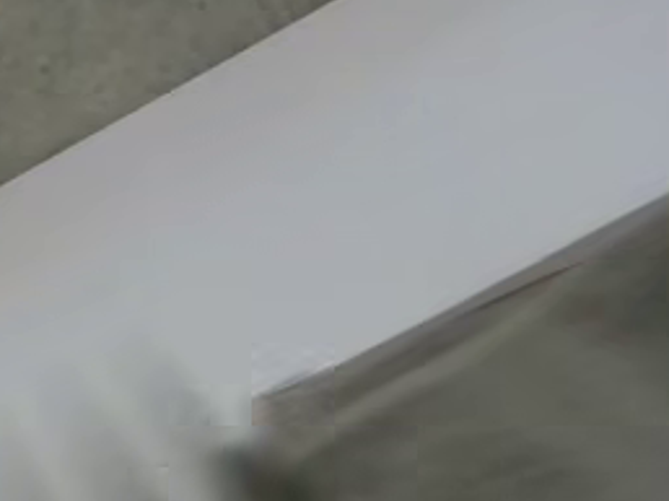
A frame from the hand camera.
<question>what is distance of point (x=66, y=273) to the camera
Measure in millimeters. Format: JSON</question>
<answer>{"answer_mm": 448}</answer>
<question>Under 200 mm from the camera, point (x=449, y=48)? Format: JSON</question>
<answer>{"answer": false}</answer>
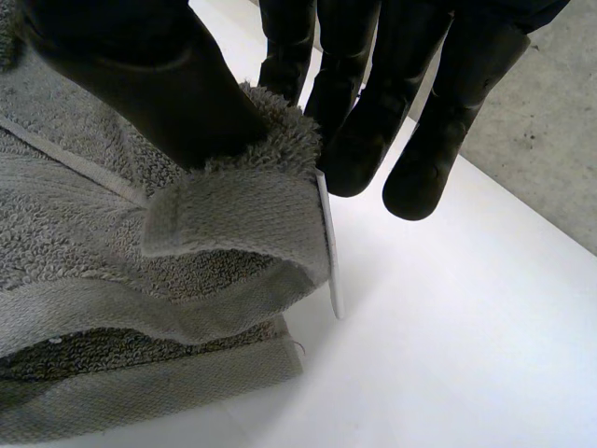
<question>what is distance of point (x=392, y=337) to the camera
Measure in millimeters. Format: JSON</question>
<answer>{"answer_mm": 224}</answer>
<question>Under 580 mm from the camera, point (x=455, y=338)? Format: JSON</question>
<answer>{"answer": true}</answer>
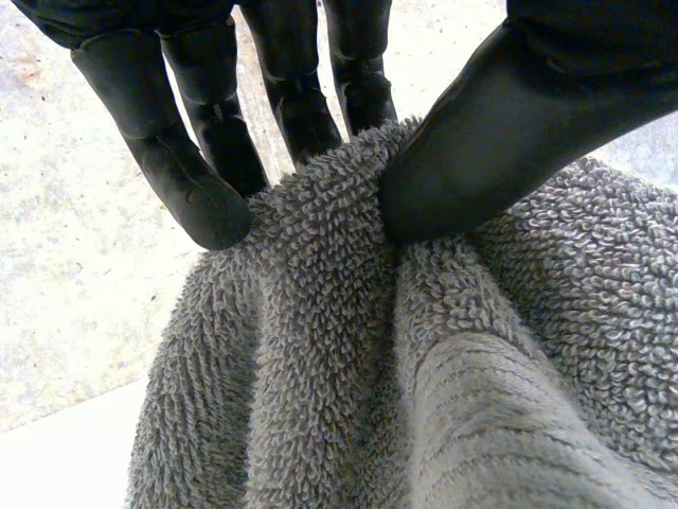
<question>what is distance of point (x=35, y=326) to the camera
Measure in millimeters. Format: JSON</question>
<answer>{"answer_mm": 516}</answer>
<question>Under 720 mm from the camera, point (x=17, y=27)? Format: JSON</question>
<answer>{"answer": true}</answer>
